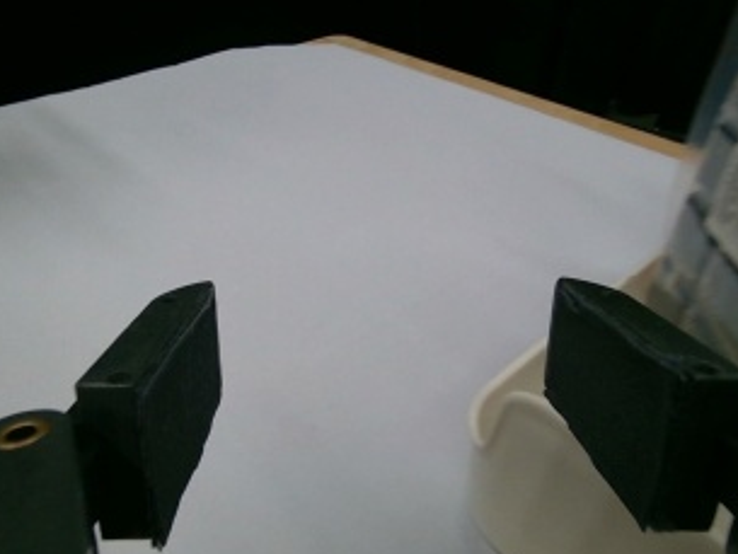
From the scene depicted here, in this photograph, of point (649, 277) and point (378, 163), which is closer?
point (649, 277)

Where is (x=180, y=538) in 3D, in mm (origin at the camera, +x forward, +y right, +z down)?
(191, -70, 97)

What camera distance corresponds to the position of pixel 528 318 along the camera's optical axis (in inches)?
11.19

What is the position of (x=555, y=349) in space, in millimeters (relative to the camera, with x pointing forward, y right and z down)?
(98, 34, 13)

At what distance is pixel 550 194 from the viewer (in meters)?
0.381

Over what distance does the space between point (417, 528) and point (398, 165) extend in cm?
28.0

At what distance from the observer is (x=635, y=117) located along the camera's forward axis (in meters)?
2.091

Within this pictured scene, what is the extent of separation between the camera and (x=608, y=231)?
0.347m

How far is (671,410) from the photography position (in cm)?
7.0

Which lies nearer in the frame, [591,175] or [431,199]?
[431,199]

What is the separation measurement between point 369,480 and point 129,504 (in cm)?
15.7

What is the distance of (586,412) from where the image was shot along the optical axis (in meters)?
0.088

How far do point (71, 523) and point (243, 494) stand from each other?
6.72 inches

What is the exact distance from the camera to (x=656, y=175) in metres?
0.406

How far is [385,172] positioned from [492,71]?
1.368m

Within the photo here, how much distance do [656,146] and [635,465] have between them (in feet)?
1.486

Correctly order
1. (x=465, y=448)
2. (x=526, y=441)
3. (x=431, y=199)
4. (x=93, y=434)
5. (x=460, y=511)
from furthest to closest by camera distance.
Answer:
(x=431, y=199) → (x=465, y=448) → (x=460, y=511) → (x=526, y=441) → (x=93, y=434)

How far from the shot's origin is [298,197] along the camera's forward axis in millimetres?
371

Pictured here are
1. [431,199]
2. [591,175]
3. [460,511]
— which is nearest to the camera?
[460,511]

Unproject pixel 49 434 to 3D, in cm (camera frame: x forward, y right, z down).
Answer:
(6.0, -3.8, 1.9)

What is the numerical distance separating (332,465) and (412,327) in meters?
0.088

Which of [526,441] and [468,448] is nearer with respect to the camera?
[526,441]

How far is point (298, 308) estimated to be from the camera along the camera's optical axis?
0.285m
